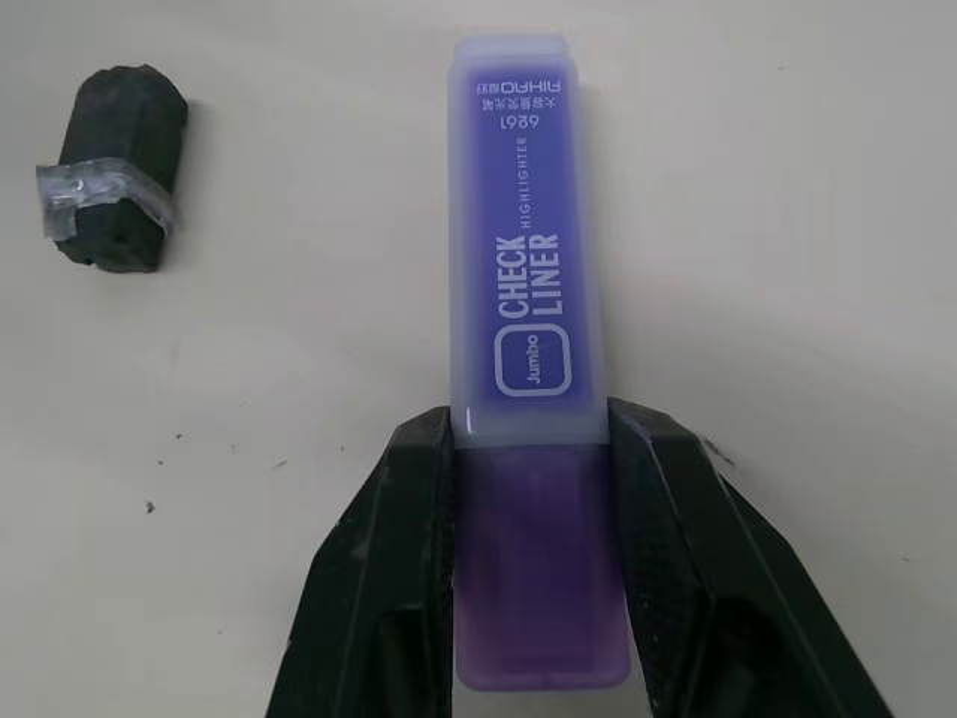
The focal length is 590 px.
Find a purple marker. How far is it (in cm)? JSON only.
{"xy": [540, 597], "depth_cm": 8.3}
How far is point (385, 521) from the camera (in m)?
0.067
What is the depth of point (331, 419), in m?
0.106
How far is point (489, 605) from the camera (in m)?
0.083
